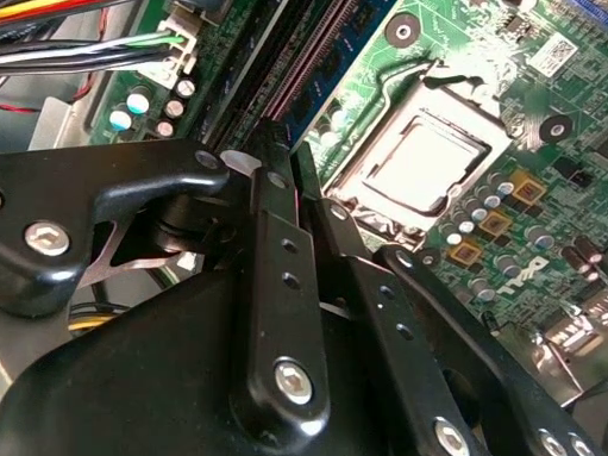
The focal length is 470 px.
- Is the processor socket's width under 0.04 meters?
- no
